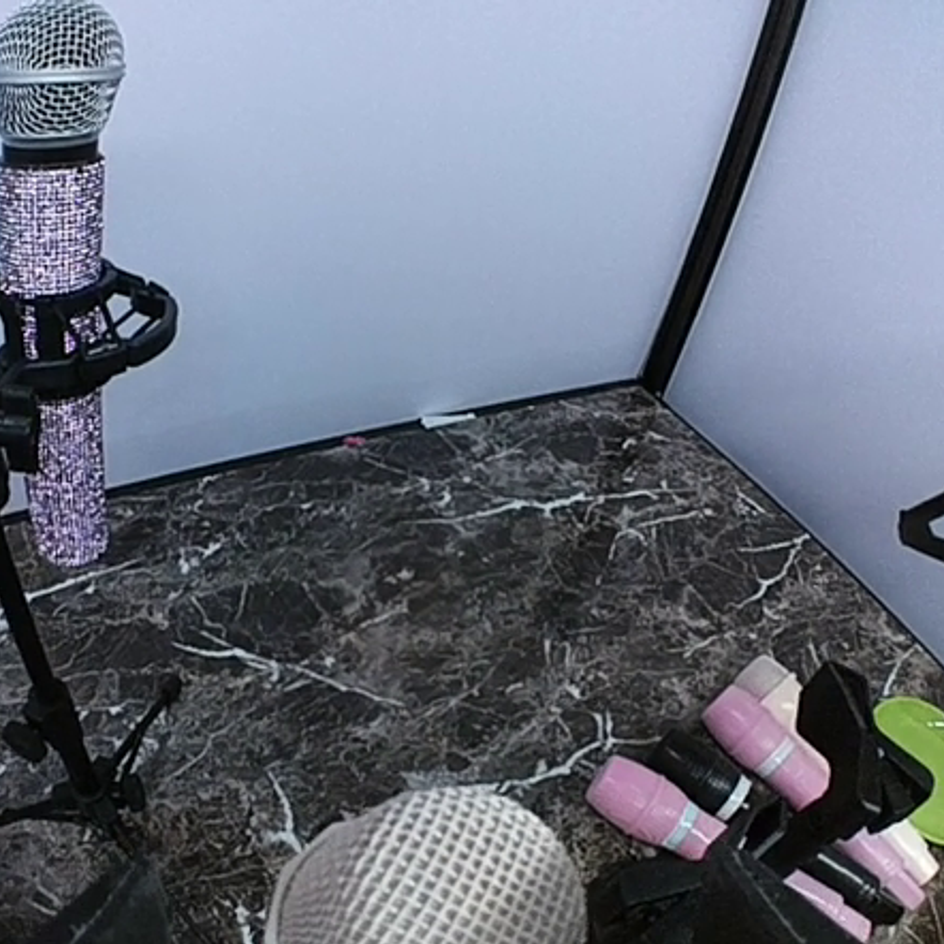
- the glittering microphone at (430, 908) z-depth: 9 centimeters
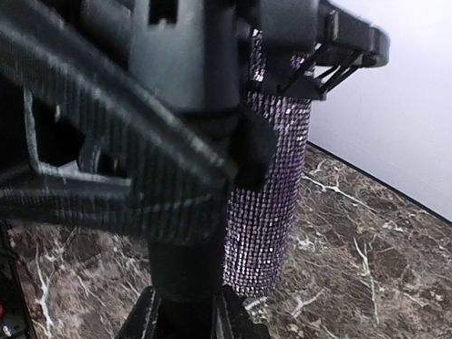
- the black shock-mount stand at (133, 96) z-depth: 5 centimeters
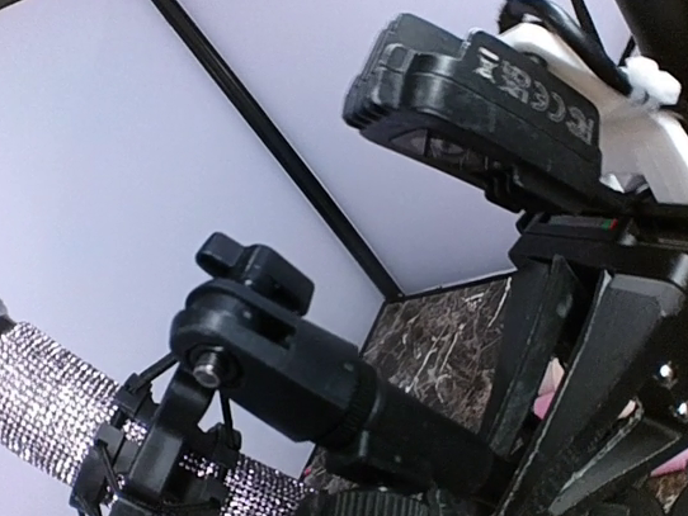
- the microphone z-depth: 10 centimeters
